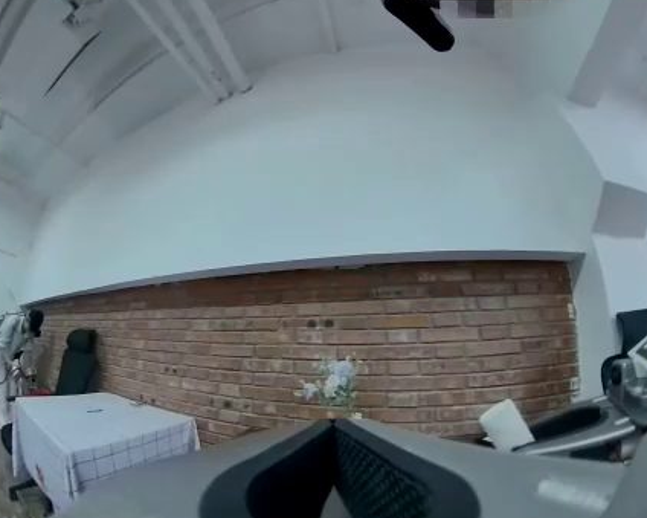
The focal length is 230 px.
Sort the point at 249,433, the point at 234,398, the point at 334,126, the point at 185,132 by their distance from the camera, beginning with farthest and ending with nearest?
1. the point at 185,132
2. the point at 334,126
3. the point at 234,398
4. the point at 249,433

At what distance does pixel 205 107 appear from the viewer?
57.78 inches

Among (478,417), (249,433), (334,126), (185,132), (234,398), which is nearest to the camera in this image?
(478,417)

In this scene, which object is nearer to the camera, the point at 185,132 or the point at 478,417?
the point at 478,417

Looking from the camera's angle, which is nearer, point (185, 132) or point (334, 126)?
point (334, 126)

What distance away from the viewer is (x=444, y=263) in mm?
846

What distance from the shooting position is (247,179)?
1050 millimetres

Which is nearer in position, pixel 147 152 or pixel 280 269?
pixel 280 269

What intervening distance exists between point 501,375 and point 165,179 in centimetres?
194.9

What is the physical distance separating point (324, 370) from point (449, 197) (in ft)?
2.499

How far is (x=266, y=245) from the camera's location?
0.893m

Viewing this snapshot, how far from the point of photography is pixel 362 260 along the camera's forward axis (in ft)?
2.730

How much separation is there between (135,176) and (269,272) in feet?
4.532

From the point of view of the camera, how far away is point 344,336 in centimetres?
82.7

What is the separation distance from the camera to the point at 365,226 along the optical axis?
82.4 cm

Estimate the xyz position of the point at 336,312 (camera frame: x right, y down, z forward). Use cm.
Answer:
(5.1, 20.6, 86.9)

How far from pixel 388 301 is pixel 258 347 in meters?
0.558

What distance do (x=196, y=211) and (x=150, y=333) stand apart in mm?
707

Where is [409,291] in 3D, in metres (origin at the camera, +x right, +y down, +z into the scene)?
(0.328, 0.116, 0.837)

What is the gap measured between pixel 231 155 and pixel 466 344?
54.67 inches

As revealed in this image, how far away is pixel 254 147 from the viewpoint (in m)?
1.130

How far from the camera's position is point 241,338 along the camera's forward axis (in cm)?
91.3

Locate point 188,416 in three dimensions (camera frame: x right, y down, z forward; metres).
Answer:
(-0.641, 0.709, 0.823)
